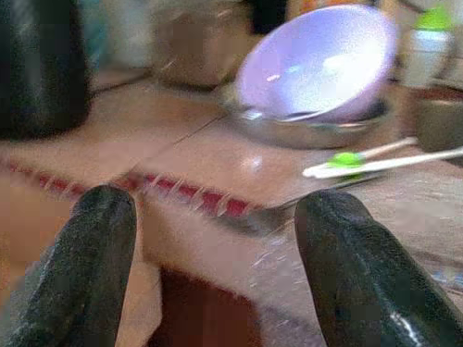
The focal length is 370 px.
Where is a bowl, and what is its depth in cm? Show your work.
Pixel: (319, 68)
Endpoints: (245, 59), (390, 66)
Apparent span = √((390 - 245)² + (66 - 59)²) = 145 px
Physical span ≈ 14.5 cm
Depth = focal length · physical span / apparent span = 370 · 14.5 / 145 = 37.0 cm
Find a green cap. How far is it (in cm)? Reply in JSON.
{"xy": [435, 19], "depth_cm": 51.5}
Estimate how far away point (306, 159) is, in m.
0.329
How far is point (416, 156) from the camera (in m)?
0.317
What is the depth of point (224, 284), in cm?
28.2
